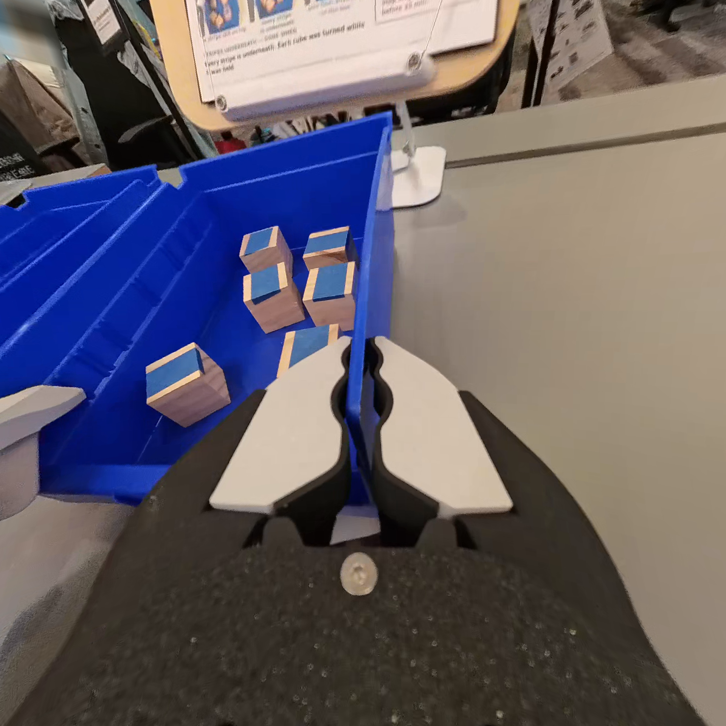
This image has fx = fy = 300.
true distance the grey table at x=569, y=314 to point x=530, y=371 (metres) = 0.06
more distant of the grey table at x=569, y=314 / point x=637, y=118 = point x=637, y=118
point x=441, y=517 distance from viewpoint (metres) = 0.06
